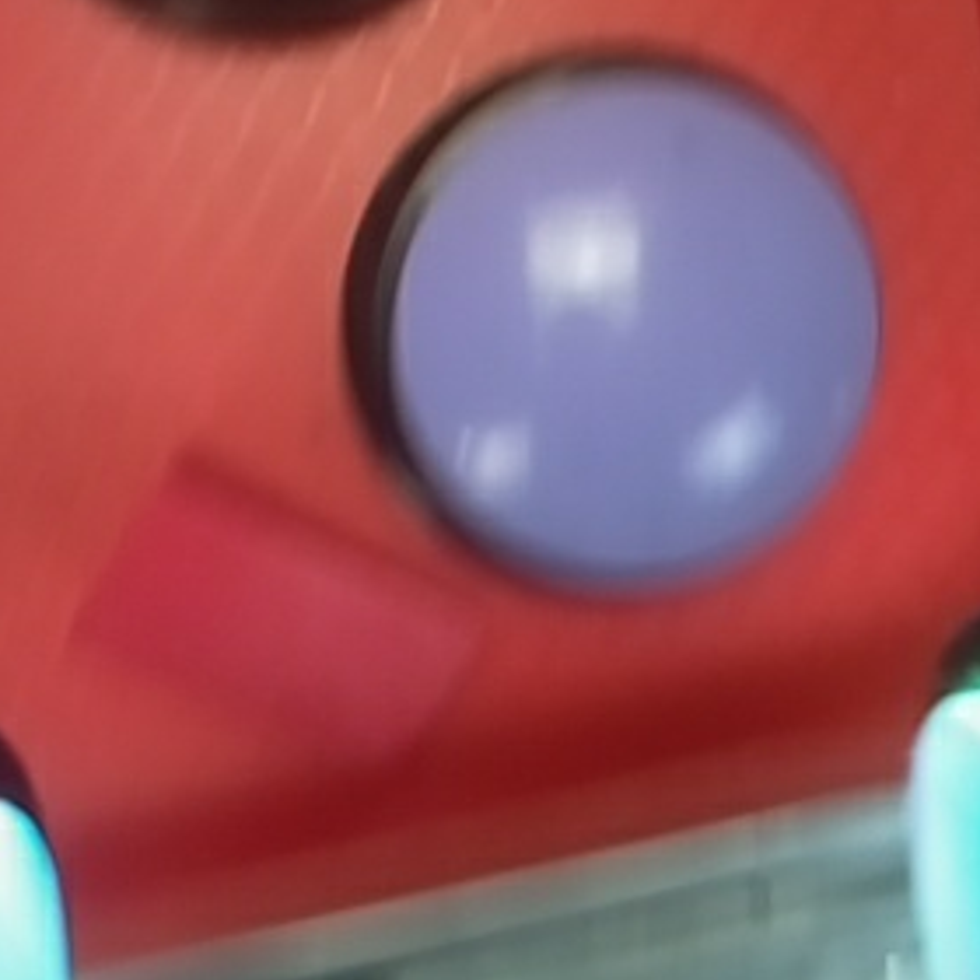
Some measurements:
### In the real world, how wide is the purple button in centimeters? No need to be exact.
7 cm

